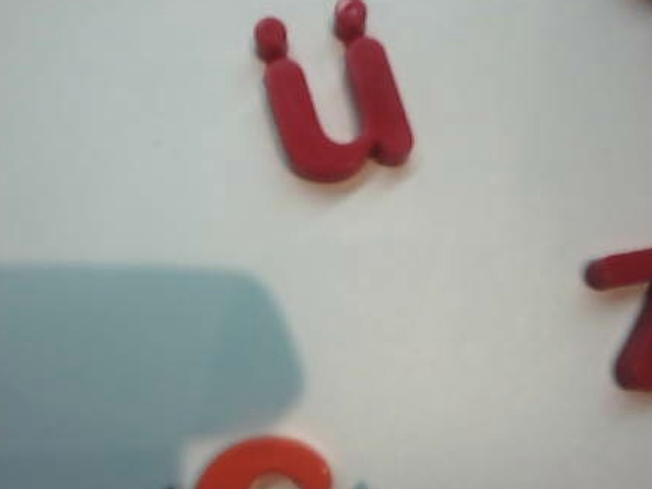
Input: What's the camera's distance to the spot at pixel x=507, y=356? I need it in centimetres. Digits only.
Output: 11
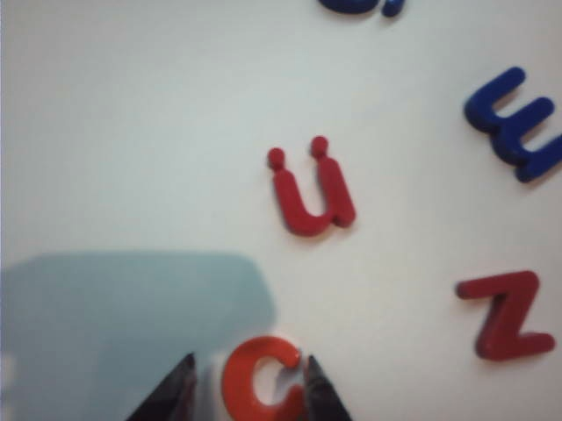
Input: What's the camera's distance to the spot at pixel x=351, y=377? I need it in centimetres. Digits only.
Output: 11
